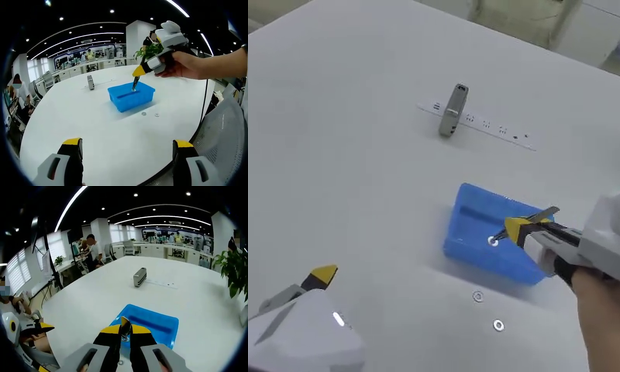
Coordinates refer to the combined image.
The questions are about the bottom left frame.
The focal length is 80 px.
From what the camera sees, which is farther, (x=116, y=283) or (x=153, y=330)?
(x=116, y=283)

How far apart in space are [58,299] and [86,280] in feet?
0.891

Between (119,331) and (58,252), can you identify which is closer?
(119,331)

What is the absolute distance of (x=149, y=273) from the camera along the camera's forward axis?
0.553m

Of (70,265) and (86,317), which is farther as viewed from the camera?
(70,265)

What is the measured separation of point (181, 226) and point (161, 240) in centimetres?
177.7

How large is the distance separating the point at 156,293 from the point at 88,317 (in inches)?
12.29

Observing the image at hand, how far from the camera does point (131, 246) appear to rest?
248.7cm

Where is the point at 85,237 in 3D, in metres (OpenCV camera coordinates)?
(-2.124, -2.528, 3.481)

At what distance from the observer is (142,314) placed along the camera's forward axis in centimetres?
23.8

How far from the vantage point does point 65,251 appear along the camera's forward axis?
2977 millimetres

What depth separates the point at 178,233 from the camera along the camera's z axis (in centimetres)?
312.7

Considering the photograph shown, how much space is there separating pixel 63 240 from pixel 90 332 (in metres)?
4.468

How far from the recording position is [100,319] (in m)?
0.273

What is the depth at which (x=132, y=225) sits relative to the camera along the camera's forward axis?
4.942 metres

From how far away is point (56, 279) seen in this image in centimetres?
61.0

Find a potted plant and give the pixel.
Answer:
[232, 273]

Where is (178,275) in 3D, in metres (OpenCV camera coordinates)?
(0.369, -0.064, 0.479)
